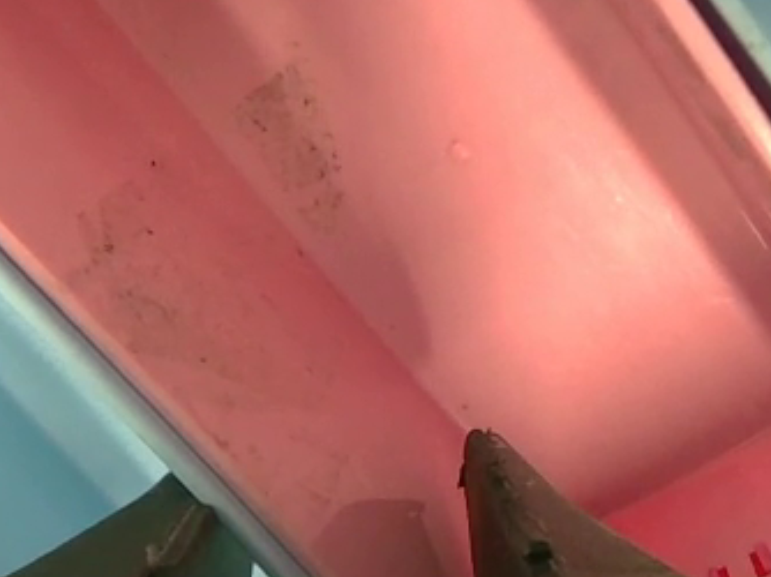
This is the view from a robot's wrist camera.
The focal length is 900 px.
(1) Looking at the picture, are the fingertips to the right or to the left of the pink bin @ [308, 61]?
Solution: right
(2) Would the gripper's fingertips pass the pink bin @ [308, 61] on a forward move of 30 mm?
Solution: no
